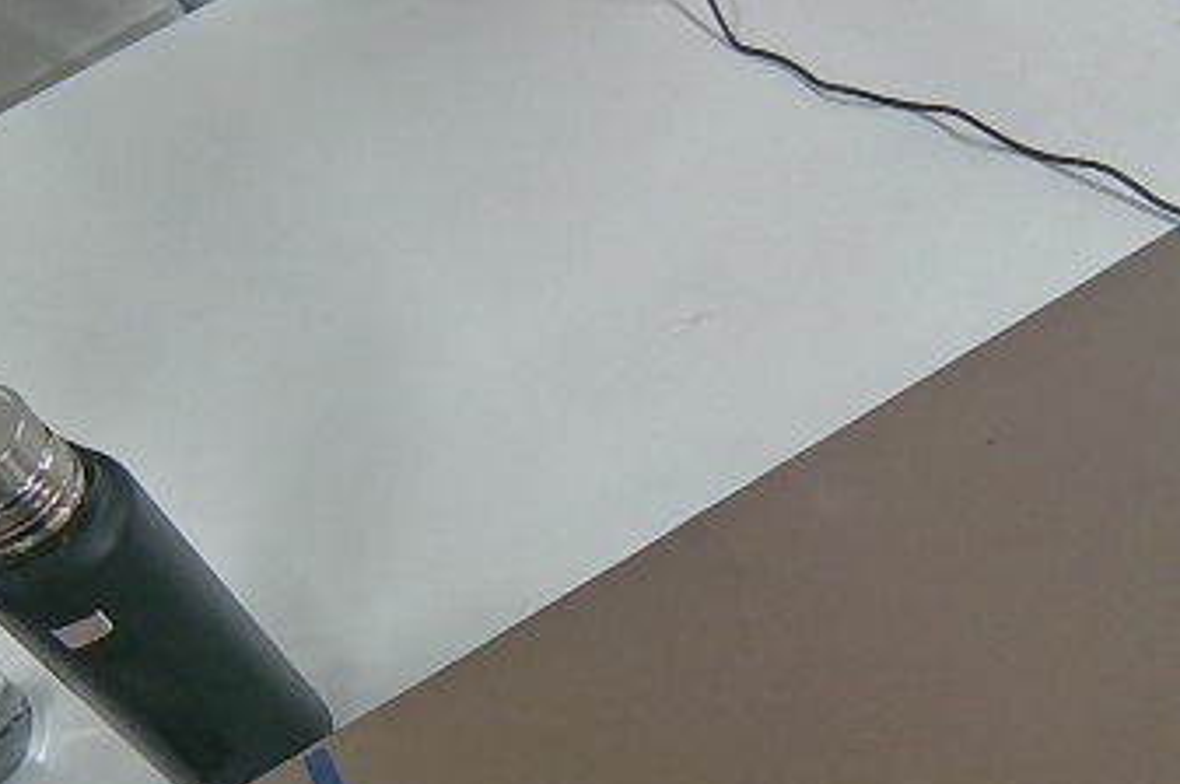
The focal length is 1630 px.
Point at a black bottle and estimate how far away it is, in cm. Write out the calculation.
Pixel: (68, 551)
Edges: (40, 658), (171, 526)
Span in pixels = √((171 - 40)² + (658 - 526)²) = 186 px
True span ≈ 6.6 cm
Depth = focal length · true span / span in pixels = 1630 · 6.6 / 186 = 57.8 cm
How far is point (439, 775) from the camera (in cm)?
58.6
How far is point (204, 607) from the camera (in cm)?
62.6
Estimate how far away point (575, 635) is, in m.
0.608
